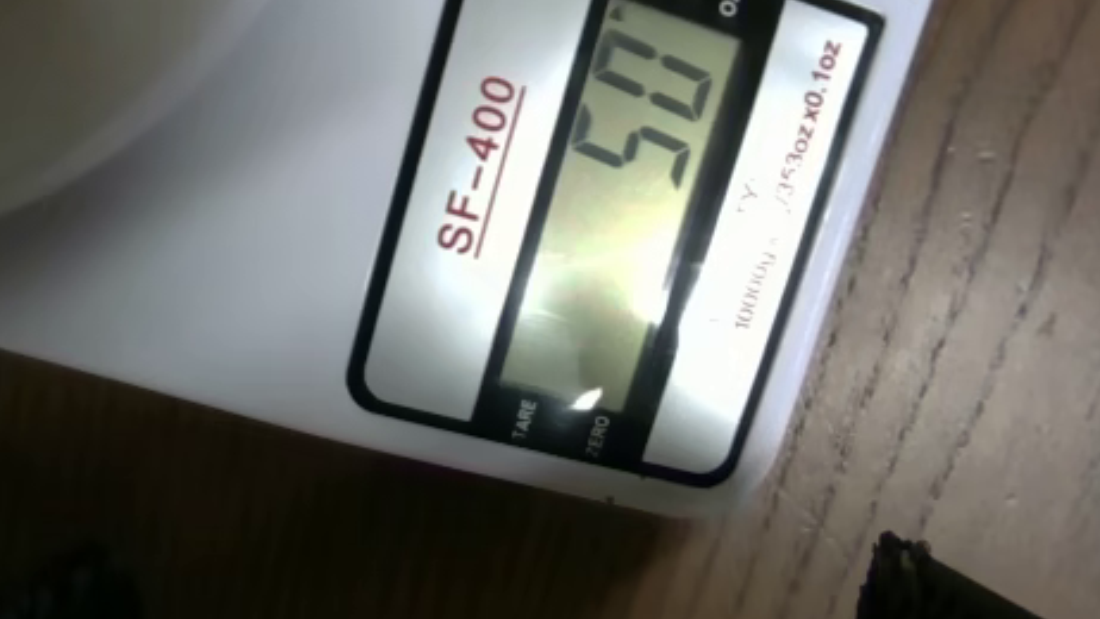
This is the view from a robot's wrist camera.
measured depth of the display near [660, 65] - 3.9 inches
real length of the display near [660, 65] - 2.0 inches
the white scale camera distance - 3.9 inches
